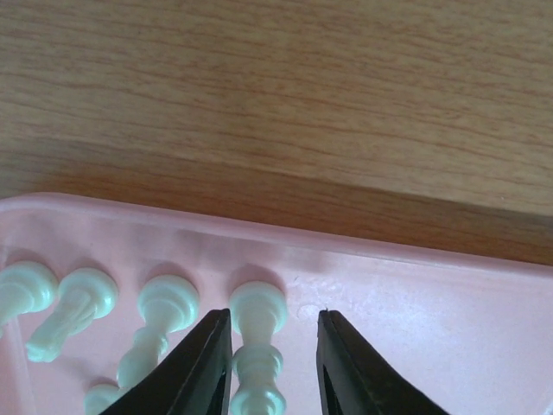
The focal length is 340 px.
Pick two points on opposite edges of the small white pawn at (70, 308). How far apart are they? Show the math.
Real size ~ 2.9 cm
Edge pixels: (26, 346), (108, 276)
Size in the image = sqrt((108 - 26)**2 + (346 - 276)**2) = 108 px
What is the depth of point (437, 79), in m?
0.086
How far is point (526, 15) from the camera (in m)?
0.080
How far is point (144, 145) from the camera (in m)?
0.095
